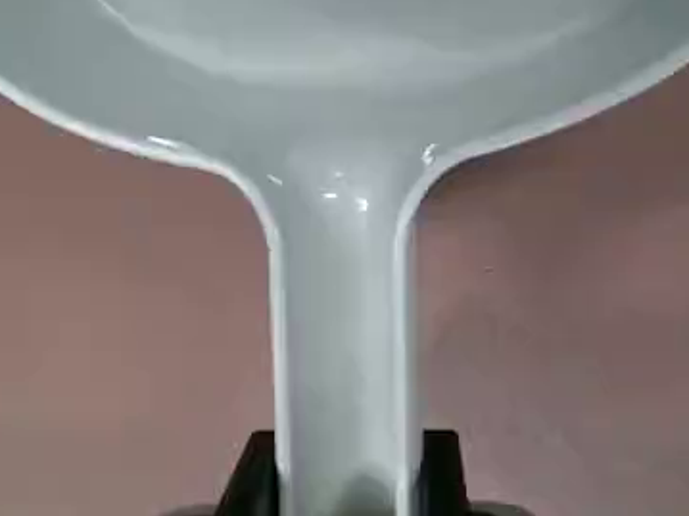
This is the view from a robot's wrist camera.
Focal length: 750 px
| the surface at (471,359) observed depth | 0.242 metres |
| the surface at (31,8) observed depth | 0.179 metres |
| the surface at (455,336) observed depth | 0.240 metres |
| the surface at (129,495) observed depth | 0.293 metres |
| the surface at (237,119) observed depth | 0.174 metres |
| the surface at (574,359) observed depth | 0.234 metres |
